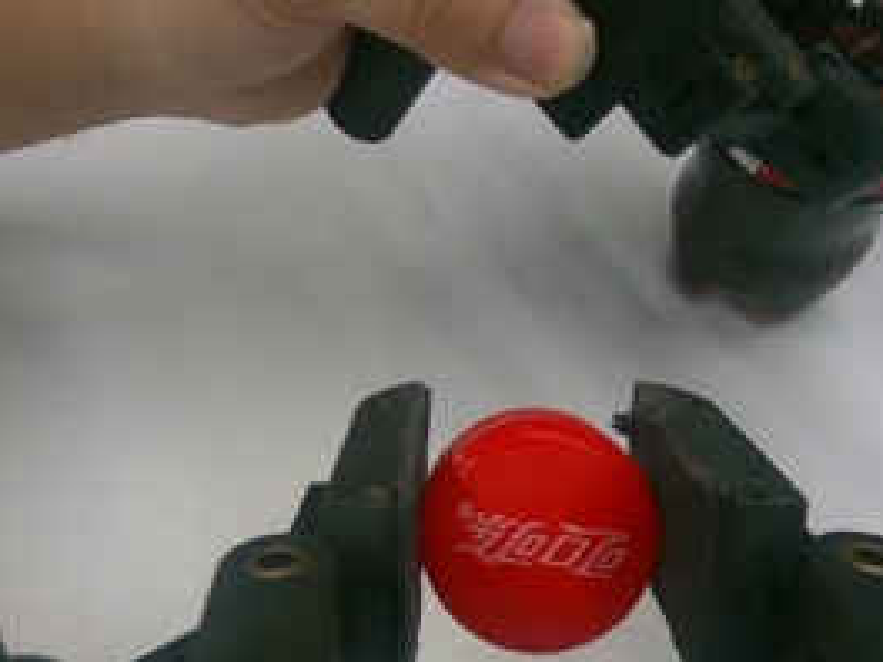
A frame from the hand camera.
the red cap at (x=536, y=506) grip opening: 0.030m
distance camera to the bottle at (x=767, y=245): 0.207m
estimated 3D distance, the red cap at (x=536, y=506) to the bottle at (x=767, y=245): 0.154m
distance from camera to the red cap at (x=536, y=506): 0.087m
